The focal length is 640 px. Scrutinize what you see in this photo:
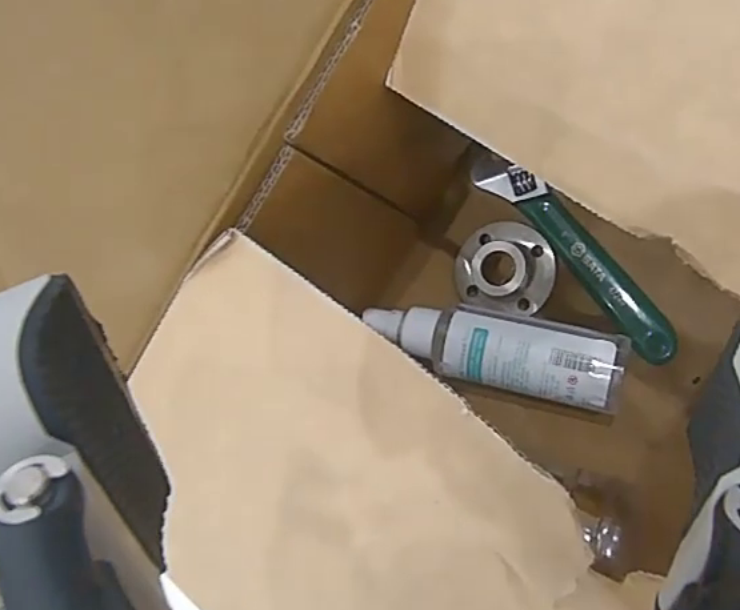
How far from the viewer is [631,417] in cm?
31.3

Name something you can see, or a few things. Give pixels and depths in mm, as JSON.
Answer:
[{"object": "small labelled bottle", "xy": [522, 358], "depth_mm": 304}, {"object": "green-handled wrench", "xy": [599, 273], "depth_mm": 320}, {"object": "metal flange", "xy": [507, 267], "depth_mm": 346}]

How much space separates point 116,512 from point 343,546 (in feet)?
0.42

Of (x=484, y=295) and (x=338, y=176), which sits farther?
(x=484, y=295)

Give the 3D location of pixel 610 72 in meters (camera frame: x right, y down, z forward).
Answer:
(0.079, -0.077, 0.205)

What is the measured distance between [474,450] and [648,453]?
0.541 ft

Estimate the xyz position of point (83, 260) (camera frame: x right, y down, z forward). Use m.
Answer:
(-0.102, -0.016, 0.231)

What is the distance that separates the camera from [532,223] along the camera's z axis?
345mm

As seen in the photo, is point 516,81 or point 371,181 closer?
point 516,81

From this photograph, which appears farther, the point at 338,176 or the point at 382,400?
the point at 338,176

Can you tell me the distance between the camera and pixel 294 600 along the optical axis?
212 millimetres

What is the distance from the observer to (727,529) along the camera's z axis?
0.259ft

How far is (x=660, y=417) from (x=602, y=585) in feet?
0.52

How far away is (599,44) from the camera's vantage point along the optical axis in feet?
0.67

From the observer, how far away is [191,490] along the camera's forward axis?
23.0 cm

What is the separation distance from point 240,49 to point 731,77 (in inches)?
6.33

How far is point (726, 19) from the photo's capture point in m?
0.18

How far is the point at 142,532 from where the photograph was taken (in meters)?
0.10
